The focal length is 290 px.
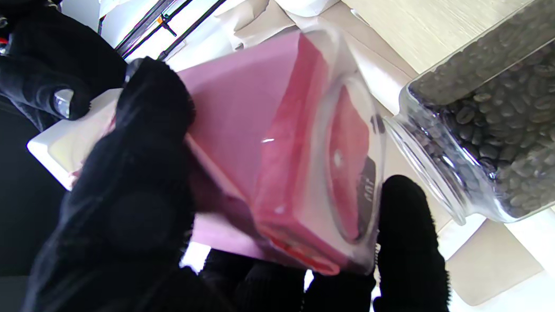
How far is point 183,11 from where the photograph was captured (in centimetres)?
143.8

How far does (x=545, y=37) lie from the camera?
0.171m

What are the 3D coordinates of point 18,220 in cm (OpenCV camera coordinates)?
(-191.6, 48.1, 200.7)

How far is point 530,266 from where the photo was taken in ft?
1.389

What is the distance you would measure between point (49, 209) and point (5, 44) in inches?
105.33

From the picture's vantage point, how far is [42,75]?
16.6 cm

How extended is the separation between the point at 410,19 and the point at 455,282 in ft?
1.345

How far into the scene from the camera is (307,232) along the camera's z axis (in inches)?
2.94

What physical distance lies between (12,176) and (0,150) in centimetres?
22.7

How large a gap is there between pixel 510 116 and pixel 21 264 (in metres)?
2.697

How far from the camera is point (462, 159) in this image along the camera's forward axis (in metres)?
0.181

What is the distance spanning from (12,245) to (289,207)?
8.796ft

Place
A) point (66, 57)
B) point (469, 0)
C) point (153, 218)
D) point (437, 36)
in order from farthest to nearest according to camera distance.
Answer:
point (437, 36) > point (469, 0) > point (66, 57) > point (153, 218)

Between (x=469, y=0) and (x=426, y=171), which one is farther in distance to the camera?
(x=469, y=0)

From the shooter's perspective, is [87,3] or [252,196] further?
[87,3]

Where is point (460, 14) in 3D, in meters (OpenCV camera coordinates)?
(0.206, -0.159, 0.335)

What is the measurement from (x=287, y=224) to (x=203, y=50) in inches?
44.94

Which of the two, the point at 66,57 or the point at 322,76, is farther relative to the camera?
the point at 66,57

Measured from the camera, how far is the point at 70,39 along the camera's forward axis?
0.198 m

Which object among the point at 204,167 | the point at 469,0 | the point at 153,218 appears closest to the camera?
the point at 153,218

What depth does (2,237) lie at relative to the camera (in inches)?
73.72

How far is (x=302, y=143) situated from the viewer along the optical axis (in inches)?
3.02

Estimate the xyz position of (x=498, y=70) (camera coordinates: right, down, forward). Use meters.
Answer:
(0.130, -0.050, 0.176)
